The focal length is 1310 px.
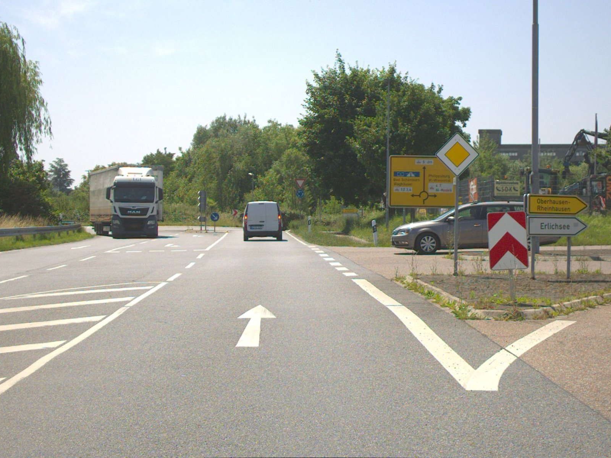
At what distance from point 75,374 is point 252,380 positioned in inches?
66.6

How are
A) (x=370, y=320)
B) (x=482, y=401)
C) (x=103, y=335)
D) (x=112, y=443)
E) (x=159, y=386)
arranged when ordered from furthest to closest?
(x=370, y=320), (x=103, y=335), (x=159, y=386), (x=482, y=401), (x=112, y=443)

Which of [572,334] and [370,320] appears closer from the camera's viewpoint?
[572,334]

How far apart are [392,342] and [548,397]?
403 cm

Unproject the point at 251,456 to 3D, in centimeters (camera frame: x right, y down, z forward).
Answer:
(-33, 140, 807)

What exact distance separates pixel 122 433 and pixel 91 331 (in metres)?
7.13

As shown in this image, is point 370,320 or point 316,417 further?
point 370,320

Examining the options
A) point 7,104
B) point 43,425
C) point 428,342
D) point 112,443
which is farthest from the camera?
point 7,104

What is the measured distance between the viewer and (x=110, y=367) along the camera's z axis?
40.6ft

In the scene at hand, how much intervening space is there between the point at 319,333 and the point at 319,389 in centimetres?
443

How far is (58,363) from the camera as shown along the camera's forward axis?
12.7 m

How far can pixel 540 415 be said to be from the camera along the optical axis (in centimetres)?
959

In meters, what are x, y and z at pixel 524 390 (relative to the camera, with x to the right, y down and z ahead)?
(1.80, 1.32, 10.77)

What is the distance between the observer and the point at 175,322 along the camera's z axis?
1687cm

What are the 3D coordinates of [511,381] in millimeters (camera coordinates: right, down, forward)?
(1778, 1308, 11335)

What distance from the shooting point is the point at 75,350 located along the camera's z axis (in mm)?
13799

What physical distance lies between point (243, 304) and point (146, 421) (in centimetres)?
1007

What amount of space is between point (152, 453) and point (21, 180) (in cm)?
6936

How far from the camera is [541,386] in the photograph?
36.1 feet

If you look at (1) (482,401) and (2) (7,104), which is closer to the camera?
(1) (482,401)

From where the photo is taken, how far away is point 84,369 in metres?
12.2

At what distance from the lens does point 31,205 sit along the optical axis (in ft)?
242

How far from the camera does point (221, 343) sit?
1439 cm
